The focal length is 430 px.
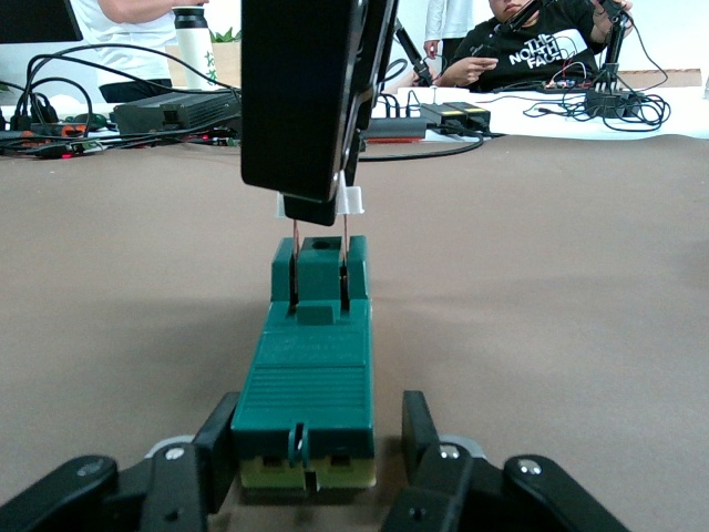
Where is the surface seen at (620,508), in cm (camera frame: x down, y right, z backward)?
(7.3, 8.1, -13.2)

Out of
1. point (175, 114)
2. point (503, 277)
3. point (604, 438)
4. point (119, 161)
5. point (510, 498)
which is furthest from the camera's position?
point (175, 114)

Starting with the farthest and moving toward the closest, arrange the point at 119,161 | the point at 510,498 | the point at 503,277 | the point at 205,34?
the point at 205,34 > the point at 119,161 > the point at 503,277 > the point at 510,498

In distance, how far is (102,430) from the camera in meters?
0.165

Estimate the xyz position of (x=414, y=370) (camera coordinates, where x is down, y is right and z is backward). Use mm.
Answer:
(44, 25, -190)

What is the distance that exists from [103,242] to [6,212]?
151 mm

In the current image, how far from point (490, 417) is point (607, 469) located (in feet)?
0.134

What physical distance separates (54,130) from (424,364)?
29.13 inches

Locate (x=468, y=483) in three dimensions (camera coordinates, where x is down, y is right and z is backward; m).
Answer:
(0.052, 0.027, -0.104)

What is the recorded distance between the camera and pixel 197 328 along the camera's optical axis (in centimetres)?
22.3

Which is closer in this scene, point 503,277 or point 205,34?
point 503,277

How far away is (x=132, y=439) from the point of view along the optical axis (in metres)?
0.161

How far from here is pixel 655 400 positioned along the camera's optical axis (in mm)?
170

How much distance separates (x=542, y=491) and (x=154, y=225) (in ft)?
1.129

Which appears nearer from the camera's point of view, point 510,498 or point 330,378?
point 510,498

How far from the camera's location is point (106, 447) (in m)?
0.158

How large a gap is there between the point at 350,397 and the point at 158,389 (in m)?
0.097

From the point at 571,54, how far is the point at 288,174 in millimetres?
1421

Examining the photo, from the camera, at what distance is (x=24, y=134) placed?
2.088 feet

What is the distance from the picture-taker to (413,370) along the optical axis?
0.190 m

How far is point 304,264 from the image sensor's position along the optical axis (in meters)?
0.182

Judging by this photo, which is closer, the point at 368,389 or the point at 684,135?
the point at 368,389

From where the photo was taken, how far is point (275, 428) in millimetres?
127
